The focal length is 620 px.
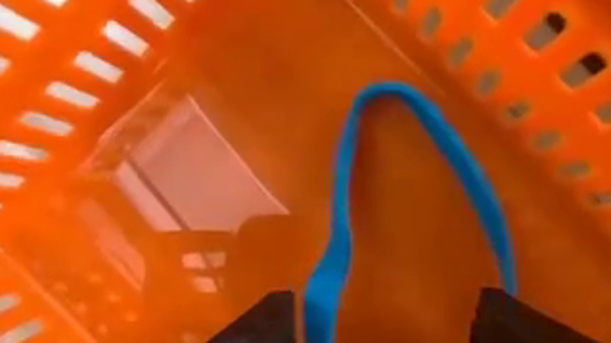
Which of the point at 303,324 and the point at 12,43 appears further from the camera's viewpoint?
the point at 303,324

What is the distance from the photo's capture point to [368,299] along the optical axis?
12.1cm

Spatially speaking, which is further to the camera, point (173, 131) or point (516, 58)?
point (173, 131)

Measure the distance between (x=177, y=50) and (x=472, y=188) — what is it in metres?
0.062

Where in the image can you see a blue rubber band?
[401, 278]

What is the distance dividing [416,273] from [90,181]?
0.067 meters

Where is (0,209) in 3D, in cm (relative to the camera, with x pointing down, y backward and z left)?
(0.7, -12.0, 5.8)

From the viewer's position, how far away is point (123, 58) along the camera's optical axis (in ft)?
0.378

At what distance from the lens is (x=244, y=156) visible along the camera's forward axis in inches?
4.86

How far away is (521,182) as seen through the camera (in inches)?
4.56

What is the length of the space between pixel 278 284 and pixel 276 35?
0.159 ft

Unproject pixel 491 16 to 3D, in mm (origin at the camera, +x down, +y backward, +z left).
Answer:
(-22, -88, -26)

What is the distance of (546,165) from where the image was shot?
0.109 meters

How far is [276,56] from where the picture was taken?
123 mm

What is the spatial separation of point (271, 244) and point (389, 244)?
2.3 centimetres

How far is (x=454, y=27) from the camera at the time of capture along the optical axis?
9.9cm

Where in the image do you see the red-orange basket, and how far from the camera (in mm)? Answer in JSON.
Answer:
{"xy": [92, 92], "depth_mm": 117}

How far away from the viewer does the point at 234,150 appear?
0.406ft
